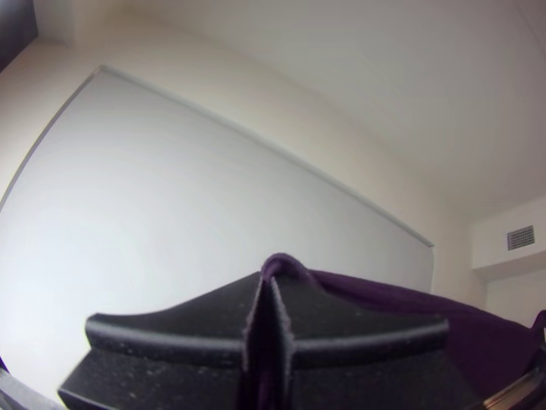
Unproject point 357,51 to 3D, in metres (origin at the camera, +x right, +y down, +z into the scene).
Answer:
(0.346, -0.623, 0.892)

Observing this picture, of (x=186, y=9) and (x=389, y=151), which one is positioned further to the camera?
(x=389, y=151)

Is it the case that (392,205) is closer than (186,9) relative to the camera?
No

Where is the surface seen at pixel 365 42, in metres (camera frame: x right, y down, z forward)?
(0.369, -0.643, 0.849)

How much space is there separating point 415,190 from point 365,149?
391 millimetres

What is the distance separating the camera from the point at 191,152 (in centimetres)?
85.9

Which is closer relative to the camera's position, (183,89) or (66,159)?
(66,159)

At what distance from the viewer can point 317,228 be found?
0.964m

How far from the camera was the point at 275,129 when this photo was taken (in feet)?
3.330

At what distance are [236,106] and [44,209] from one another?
0.804 metres

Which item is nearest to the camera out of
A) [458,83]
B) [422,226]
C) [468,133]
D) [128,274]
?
[128,274]

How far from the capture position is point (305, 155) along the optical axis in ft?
3.391

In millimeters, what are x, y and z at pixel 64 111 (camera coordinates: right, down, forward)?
(-778, -355, 701)

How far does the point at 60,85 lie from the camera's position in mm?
708

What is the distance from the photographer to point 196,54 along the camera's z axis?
98.9cm

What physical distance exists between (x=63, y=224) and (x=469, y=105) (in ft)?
5.329

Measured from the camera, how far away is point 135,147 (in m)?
0.783

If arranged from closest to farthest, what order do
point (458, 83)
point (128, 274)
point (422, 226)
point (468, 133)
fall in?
point (128, 274) → point (458, 83) → point (468, 133) → point (422, 226)

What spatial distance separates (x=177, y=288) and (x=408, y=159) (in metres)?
1.262

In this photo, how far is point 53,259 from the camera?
569 millimetres

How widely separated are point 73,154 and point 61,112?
21.3cm

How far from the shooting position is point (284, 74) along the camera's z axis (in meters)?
1.092

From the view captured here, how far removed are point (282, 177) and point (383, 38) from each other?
2.285ft
